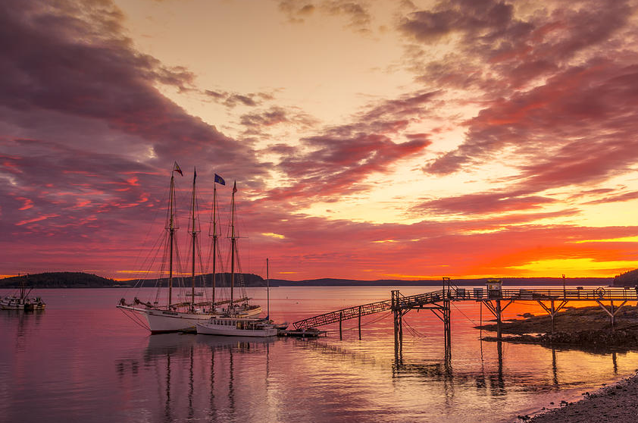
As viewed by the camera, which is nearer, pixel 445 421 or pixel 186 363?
pixel 445 421

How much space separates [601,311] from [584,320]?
6.95 m

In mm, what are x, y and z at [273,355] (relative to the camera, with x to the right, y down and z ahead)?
(-5394, 17304, 56087)

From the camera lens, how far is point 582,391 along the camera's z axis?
33364mm

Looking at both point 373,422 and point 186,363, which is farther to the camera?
point 186,363

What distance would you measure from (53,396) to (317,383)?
2012 centimetres

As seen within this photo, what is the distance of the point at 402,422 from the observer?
1067 inches

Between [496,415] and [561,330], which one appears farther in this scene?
[561,330]

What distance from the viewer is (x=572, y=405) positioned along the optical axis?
27.8 metres

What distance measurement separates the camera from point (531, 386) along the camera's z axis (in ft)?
118

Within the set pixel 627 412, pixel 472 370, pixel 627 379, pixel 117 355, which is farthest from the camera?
pixel 117 355

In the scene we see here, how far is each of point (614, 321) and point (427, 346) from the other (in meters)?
25.3

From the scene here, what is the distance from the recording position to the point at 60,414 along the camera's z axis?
29.9m

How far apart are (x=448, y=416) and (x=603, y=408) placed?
27.7 feet

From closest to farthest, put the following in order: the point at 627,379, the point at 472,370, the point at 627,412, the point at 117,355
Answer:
the point at 627,412 → the point at 627,379 → the point at 472,370 → the point at 117,355

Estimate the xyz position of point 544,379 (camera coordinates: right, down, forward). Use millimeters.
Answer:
(18667, 13917, 38607)

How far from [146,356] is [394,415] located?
37.9m

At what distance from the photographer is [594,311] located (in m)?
76.1

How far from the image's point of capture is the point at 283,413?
96.9 ft

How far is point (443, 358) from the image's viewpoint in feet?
172

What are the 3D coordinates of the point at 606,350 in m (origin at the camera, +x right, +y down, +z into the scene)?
(32.79, 15.88, 53.13)

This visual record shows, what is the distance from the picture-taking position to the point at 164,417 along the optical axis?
28.8 meters

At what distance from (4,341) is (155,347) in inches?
1091
